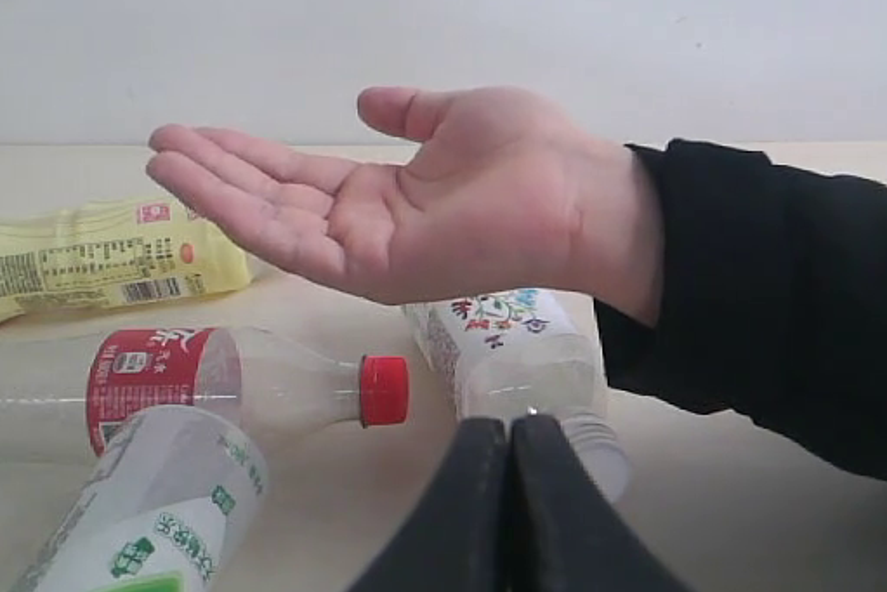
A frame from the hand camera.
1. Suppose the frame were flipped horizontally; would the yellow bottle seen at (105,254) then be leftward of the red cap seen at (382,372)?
no
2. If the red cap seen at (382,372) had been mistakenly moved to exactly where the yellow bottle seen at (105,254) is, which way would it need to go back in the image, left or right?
right
